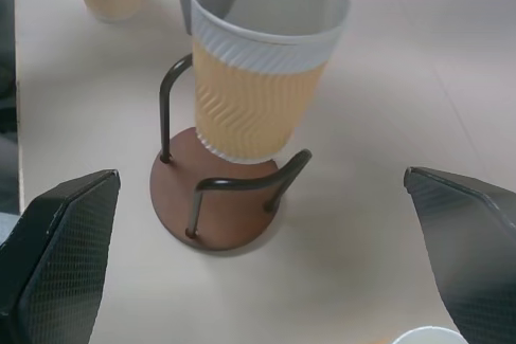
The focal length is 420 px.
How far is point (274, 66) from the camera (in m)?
0.173
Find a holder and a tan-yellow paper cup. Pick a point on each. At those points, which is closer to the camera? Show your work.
Holder: pixel (220, 181), depth ≈ 24.6 cm
Tan-yellow paper cup: pixel (261, 56), depth ≈ 17.0 cm
Comparison: 17.0 < 24.6
Closer: tan-yellow paper cup
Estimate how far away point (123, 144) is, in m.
0.340
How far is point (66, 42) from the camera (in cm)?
37.1
